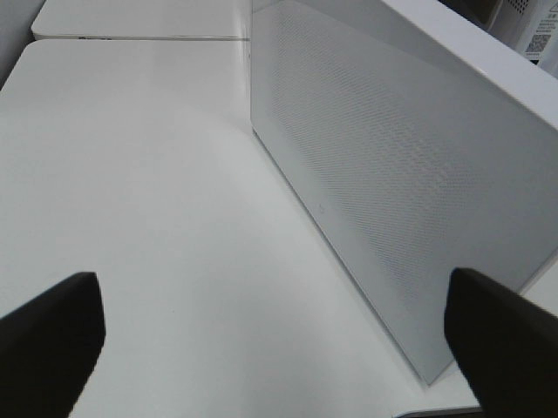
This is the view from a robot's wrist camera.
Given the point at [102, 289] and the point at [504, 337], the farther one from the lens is the point at [102, 289].
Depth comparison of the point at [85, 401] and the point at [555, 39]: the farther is the point at [555, 39].
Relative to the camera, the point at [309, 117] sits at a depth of 37.0 cm.
